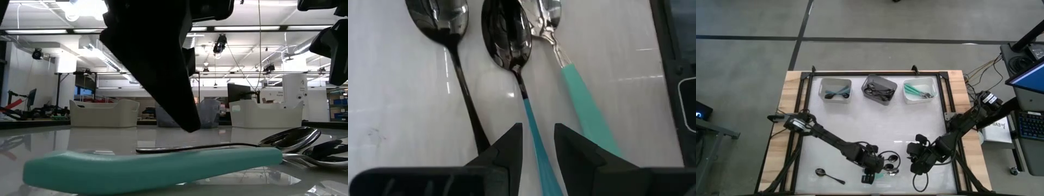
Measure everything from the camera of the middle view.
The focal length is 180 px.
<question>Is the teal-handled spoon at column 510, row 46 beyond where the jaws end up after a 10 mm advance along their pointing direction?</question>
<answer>yes</answer>
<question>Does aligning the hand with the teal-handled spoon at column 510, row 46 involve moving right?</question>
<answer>no</answer>
